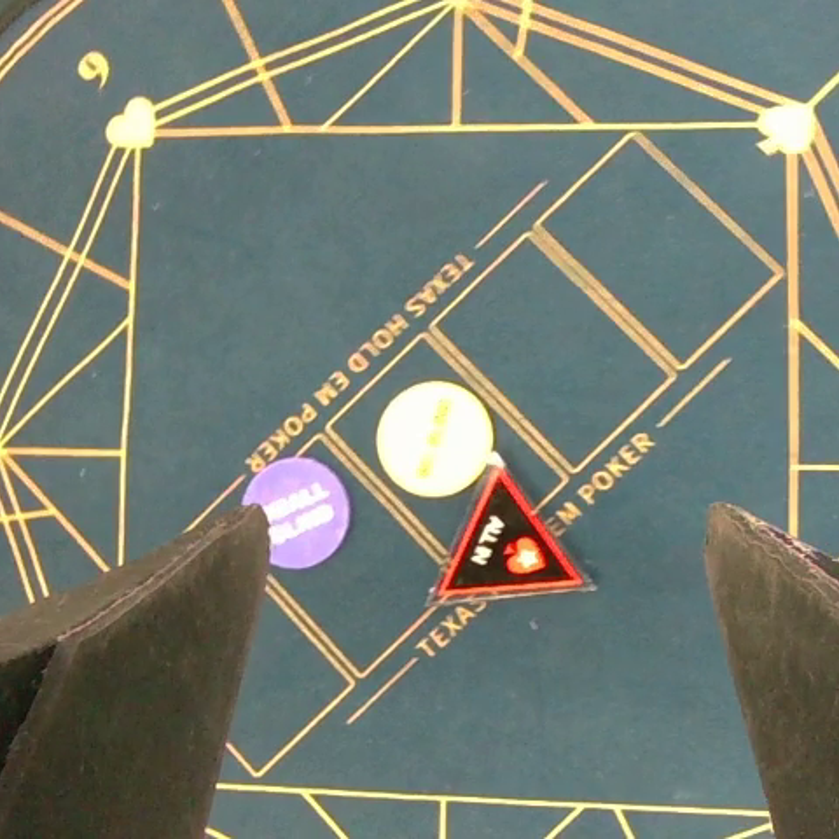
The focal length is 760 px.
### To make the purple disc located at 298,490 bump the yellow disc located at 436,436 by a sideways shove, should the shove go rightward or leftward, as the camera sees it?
Rightward

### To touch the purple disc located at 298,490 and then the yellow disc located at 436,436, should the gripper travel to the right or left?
Right

